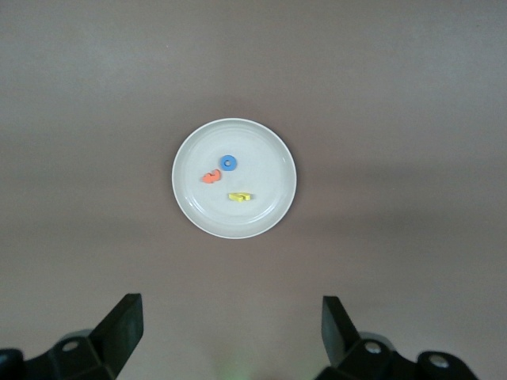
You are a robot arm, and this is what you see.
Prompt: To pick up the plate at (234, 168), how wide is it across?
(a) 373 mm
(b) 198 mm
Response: b

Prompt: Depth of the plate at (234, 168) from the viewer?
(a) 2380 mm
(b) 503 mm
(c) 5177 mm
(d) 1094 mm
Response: b

